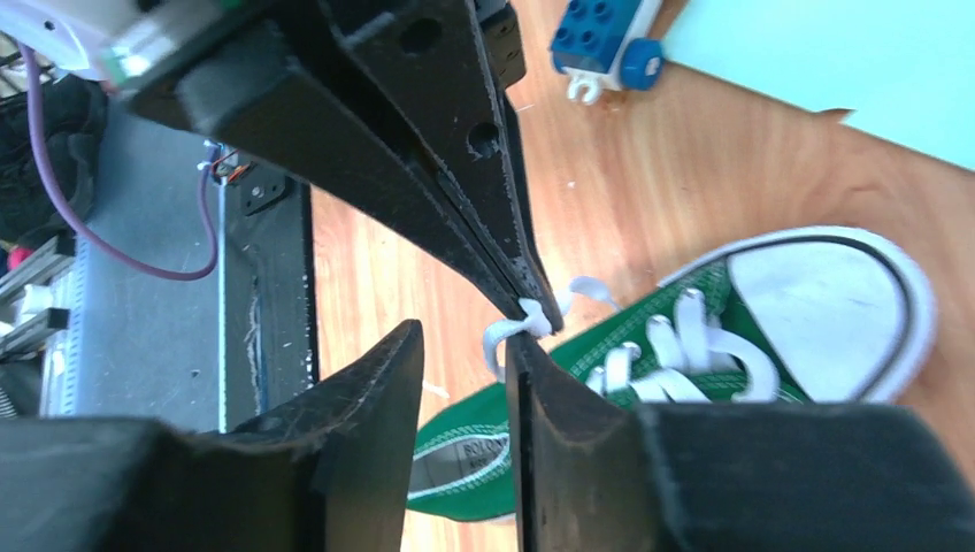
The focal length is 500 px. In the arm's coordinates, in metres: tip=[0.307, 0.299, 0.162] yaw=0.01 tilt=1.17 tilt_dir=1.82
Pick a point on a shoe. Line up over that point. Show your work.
Shoe: at (790, 319)
Going straight down, the gripper lands at: (606, 358)
Offset right in the image ≈ 0.089 m
Offset up in the image ≈ 0.010 m
Image right, in the arm's axes = (cos(yaw), sin(yaw)) = (cos(0.01), sin(0.01)) = (1.000, 0.010)
Image up, in the arm's axes = (-sin(yaw), cos(yaw)) = (-0.010, 1.000)
Move = offset right × image right + offset up × image up = 0.089 × (1.000, 0.010) + 0.010 × (-0.010, 1.000) = (0.089, 0.011) m
Goal = tip + move = (0.307, 0.299) + (0.089, 0.011) = (0.396, 0.310) m
Length of the move = √(0.089² + 0.011²) = 0.090 m
Lined up already (within 0.02 m)? 0.090 ≥ 0.02, so no
